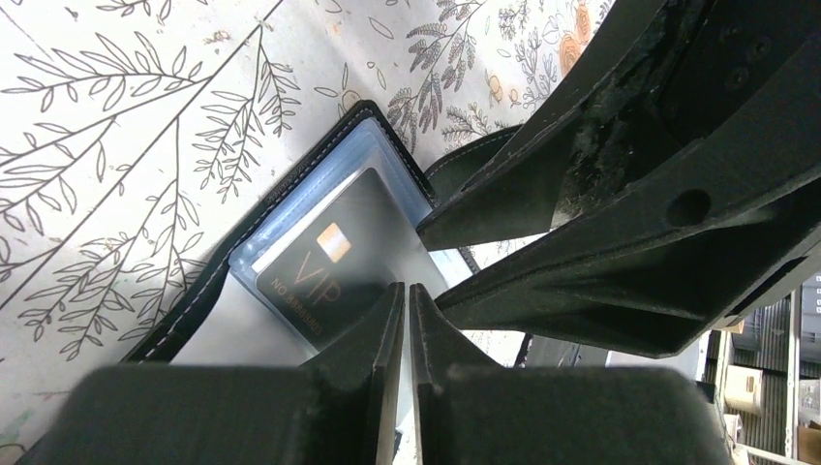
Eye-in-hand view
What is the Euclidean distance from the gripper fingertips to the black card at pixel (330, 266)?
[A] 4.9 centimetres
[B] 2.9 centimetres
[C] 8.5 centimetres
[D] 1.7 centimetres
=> [B]
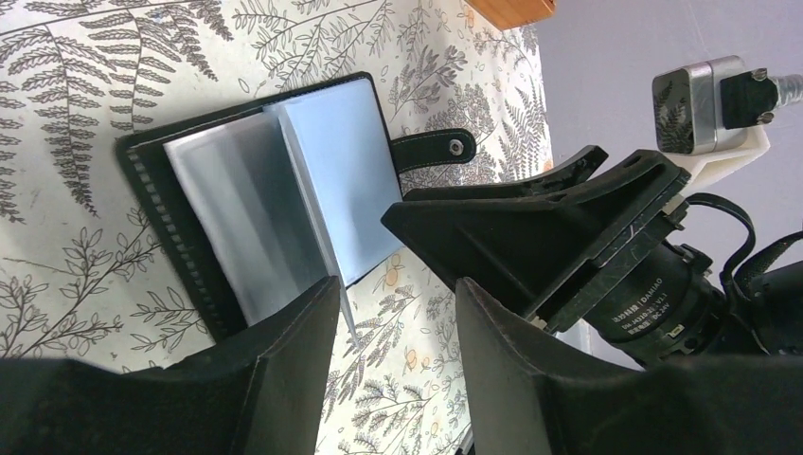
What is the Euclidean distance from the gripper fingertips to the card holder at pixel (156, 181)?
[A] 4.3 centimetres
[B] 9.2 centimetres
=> [B]
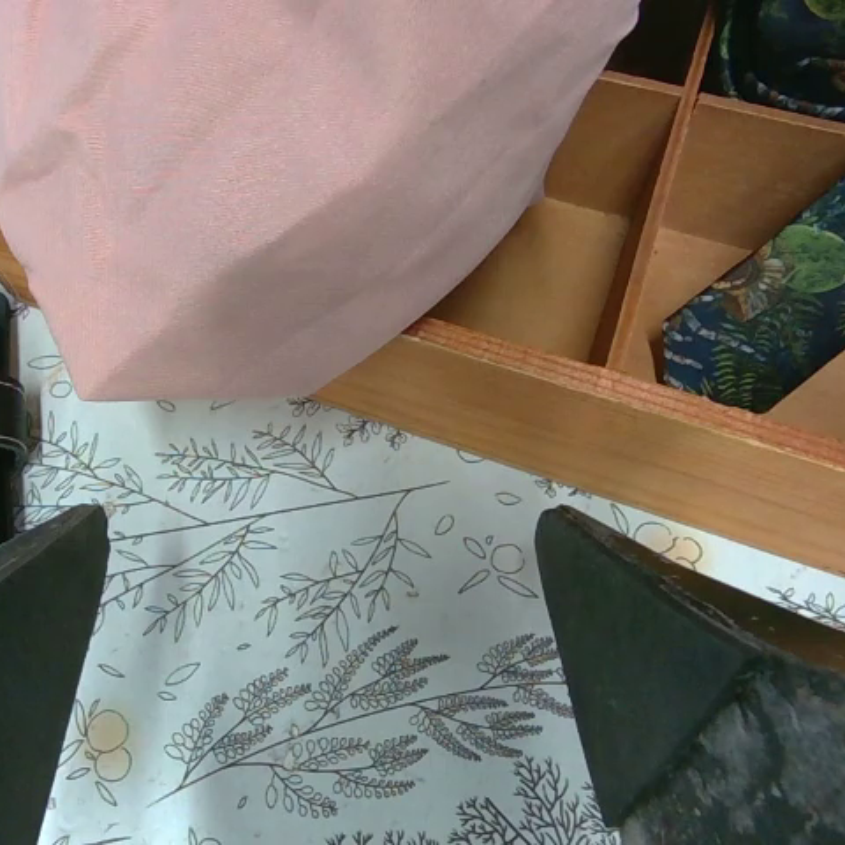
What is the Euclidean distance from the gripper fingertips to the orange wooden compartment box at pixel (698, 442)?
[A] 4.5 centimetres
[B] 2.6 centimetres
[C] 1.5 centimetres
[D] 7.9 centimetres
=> [D]
